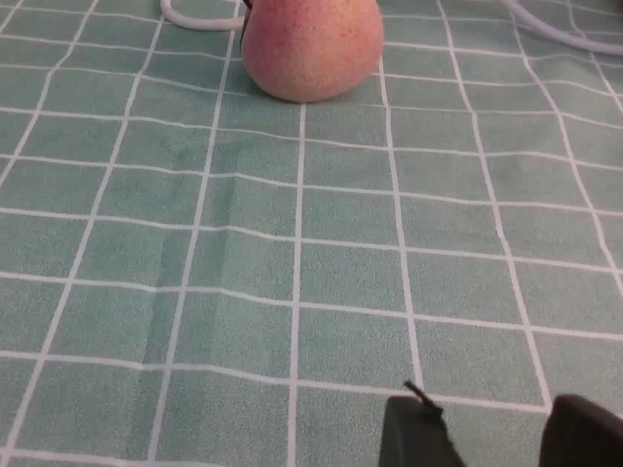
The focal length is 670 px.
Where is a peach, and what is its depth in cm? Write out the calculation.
Position in the image: (312, 46)
Endpoints: (242, 51), (382, 51)
Apparent span = 382 − 242 = 140 px
True span ≈ 7.3 cm
Depth = focal length × true span / apparent span = 670 × 7.3 / 140 = 34.9 cm
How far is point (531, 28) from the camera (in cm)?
44.6
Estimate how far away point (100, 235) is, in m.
0.28
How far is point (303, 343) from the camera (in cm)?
25.0
